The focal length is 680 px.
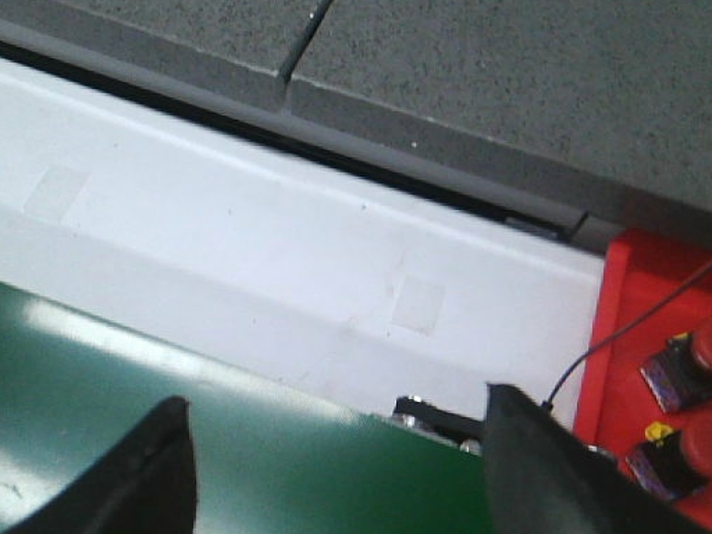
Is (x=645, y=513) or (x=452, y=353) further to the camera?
(x=452, y=353)

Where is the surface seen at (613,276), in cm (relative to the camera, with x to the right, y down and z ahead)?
(17.2, 0.6, 46.6)

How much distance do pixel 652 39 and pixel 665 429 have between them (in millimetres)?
266

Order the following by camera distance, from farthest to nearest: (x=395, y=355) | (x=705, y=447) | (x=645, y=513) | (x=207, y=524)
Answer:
(x=395, y=355) → (x=705, y=447) → (x=207, y=524) → (x=645, y=513)

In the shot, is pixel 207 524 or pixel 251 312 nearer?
pixel 207 524

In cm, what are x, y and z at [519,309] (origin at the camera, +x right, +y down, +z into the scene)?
(11.4, 2.9, 48.3)

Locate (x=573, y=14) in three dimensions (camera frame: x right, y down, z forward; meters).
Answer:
(0.154, -0.180, 0.494)

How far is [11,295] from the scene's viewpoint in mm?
380

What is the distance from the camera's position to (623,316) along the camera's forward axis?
0.482 m

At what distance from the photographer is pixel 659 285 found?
1.631 ft

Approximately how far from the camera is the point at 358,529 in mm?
340

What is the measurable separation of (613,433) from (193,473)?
389 millimetres

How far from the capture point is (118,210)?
1.627 feet

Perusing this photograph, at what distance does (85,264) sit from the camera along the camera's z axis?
472 mm

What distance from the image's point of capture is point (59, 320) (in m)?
0.375

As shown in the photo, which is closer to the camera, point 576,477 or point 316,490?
point 576,477

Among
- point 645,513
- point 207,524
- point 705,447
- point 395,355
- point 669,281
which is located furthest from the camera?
point 669,281

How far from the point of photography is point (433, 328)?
471mm

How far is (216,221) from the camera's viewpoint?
0.498 metres

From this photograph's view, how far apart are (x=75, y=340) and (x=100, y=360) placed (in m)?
0.019

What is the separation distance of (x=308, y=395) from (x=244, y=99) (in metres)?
0.226

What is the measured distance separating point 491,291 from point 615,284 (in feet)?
0.263

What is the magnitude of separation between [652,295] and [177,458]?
458 mm
